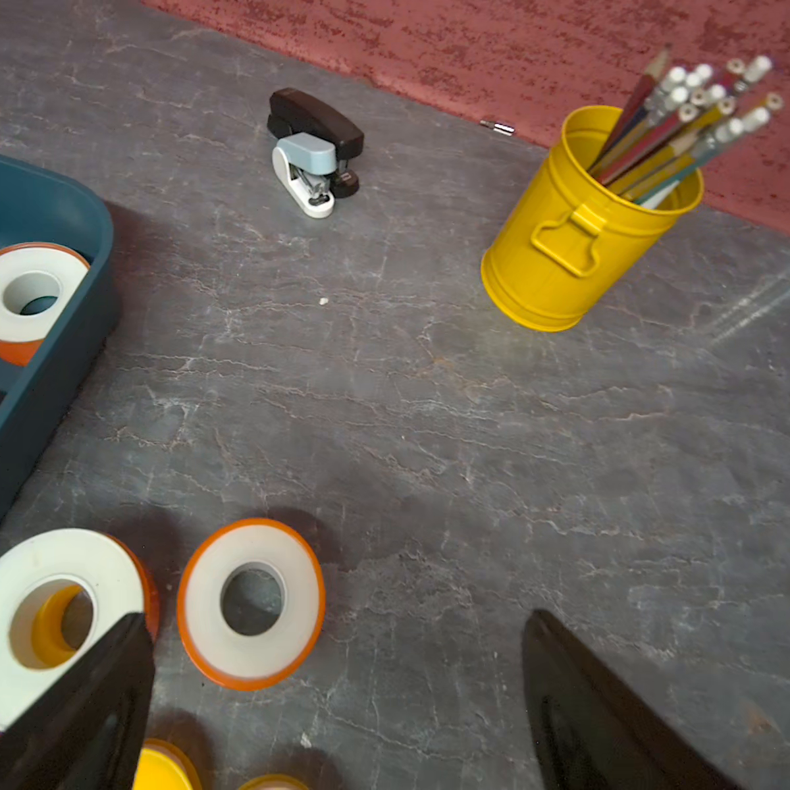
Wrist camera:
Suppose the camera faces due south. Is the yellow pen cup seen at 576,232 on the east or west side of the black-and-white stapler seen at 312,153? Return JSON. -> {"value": "west"}
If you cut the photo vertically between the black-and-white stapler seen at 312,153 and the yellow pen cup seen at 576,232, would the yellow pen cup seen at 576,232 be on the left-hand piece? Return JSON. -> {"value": "no"}
